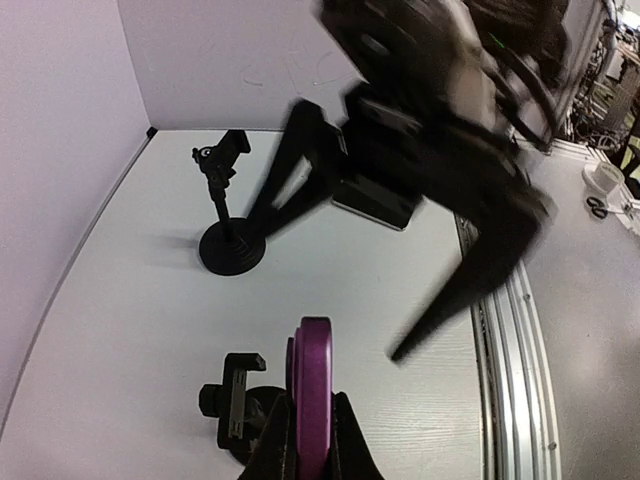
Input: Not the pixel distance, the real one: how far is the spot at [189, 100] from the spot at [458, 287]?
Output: Around 813 millimetres.
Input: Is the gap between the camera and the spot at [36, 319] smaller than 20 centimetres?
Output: Nope
